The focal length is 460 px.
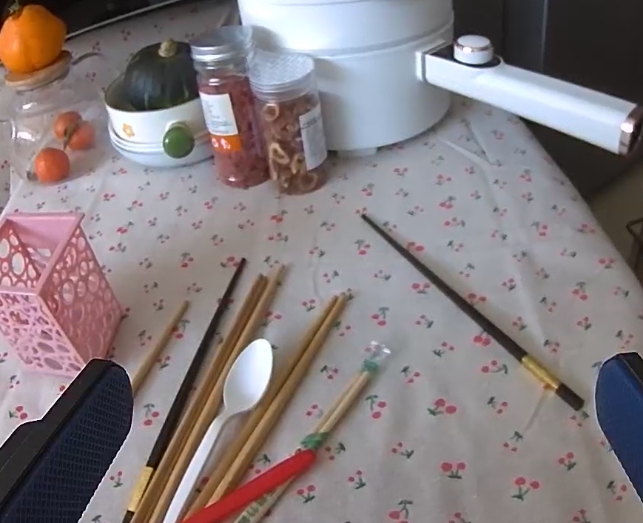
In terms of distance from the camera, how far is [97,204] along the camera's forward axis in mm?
536

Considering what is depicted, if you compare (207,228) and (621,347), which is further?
(207,228)

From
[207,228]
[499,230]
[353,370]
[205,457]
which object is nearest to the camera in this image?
[205,457]

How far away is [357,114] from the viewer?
0.506 metres

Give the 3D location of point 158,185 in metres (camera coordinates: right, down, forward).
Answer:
(-0.171, -0.076, 0.551)

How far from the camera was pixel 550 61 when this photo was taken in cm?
64.3

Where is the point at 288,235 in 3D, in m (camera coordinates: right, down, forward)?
(-0.029, -0.022, 0.473)

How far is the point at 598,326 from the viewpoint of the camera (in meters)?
0.351

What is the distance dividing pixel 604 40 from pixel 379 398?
66.6cm

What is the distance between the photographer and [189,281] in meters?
0.444

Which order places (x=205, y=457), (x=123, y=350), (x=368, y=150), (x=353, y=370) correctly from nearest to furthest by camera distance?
(x=205, y=457), (x=353, y=370), (x=123, y=350), (x=368, y=150)

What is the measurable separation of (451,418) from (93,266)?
0.877 feet

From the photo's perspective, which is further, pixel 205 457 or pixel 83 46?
pixel 83 46

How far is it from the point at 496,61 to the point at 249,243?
27.1 centimetres

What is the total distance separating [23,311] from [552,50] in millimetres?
667

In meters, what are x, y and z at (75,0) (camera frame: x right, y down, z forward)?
(-0.327, -0.325, 0.599)

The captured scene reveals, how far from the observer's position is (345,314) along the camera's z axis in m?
0.402

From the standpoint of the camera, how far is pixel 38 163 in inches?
22.13

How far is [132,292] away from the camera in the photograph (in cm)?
43.9

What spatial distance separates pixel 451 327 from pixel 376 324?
5.3 cm

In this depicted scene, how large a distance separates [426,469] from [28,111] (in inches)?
20.97

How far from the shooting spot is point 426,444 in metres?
0.311

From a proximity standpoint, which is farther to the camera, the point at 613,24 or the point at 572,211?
the point at 613,24
